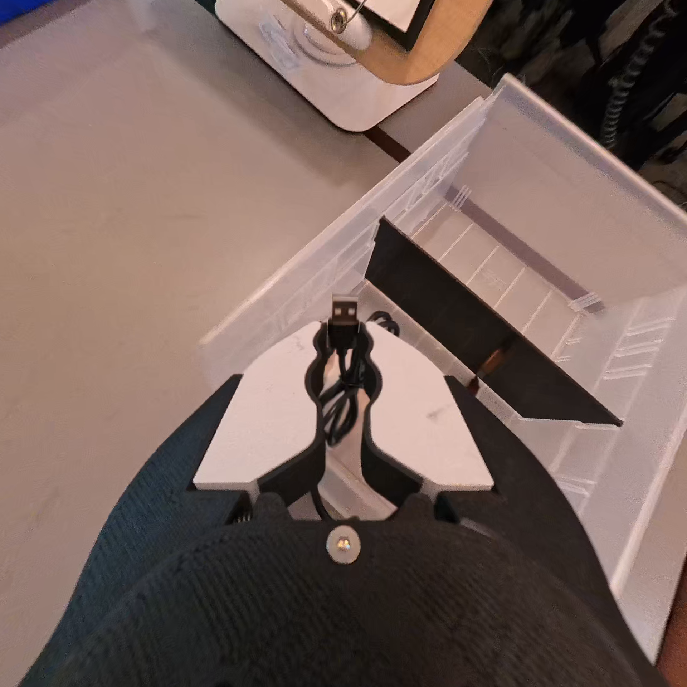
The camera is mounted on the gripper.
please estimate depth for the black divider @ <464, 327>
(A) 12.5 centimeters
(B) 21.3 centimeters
(B) 21.3 centimeters
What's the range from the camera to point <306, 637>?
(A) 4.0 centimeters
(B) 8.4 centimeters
(A) 4.0 centimeters
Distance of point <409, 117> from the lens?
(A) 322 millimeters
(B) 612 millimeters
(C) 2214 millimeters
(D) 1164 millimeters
(A) 322 millimeters
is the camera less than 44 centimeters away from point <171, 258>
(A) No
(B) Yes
(B) Yes
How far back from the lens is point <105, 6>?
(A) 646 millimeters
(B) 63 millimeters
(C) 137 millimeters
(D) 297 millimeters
(D) 297 millimeters
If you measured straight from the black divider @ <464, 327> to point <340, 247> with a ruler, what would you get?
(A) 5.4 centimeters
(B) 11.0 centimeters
(B) 11.0 centimeters
